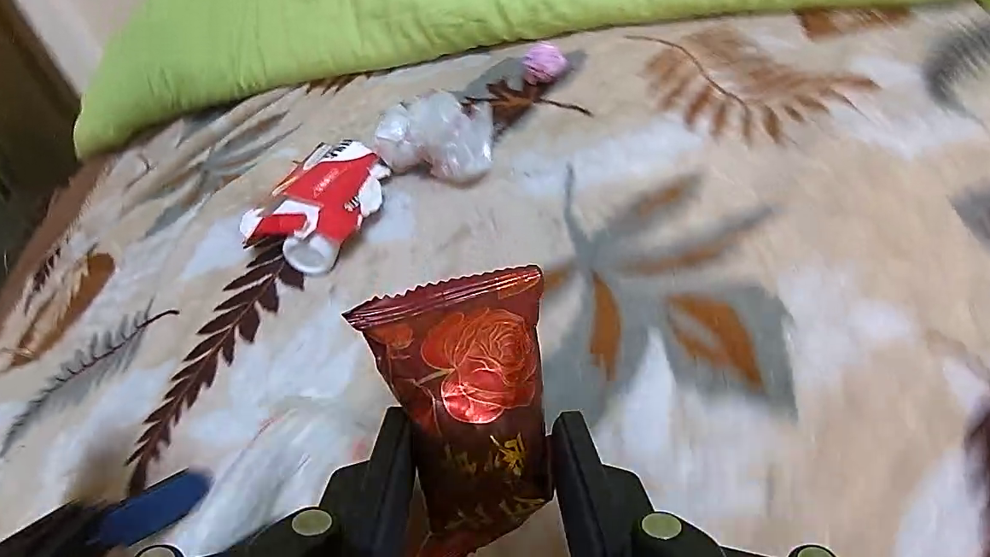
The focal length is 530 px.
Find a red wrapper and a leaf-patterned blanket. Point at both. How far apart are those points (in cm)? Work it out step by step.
Red wrapper: pixel (453, 347), depth ~ 11.8 cm
Leaf-patterned blanket: pixel (856, 262), depth ~ 18.2 cm
Difference across the image ~ 16.8 cm
Depth difference = 18.2 - 11.8 = 6.4 cm
Straight-line distance = sqrt(difference across the image**2 + depth difference**2) = sqrt(16.8**2 + 6.4**2) = 18.0 cm
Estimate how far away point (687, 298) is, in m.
0.202
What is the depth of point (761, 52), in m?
0.299
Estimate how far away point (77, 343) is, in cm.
32.8
